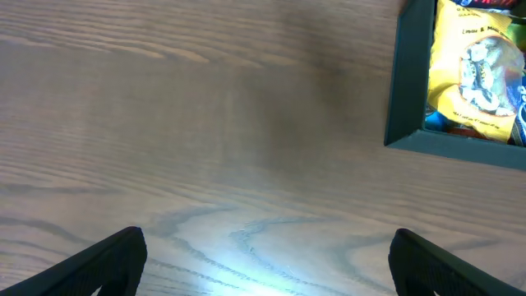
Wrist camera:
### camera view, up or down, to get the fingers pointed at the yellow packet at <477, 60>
Going by the hand-eye camera, the hand must shift toward the yellow packet at <477, 60> up.

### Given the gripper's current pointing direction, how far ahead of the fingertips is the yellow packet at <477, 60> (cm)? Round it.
Along where the gripper points, the separation between its tips and the yellow packet at <477, 60> is 20 cm.

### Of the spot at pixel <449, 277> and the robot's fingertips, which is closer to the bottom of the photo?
The spot at pixel <449, 277> is closer to the bottom edge than the robot's fingertips.

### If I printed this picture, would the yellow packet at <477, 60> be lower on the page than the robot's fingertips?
No.

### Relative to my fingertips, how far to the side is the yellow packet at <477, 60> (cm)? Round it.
Measured sideways from the fingers, the position of the yellow packet at <477, 60> is 21 cm right.

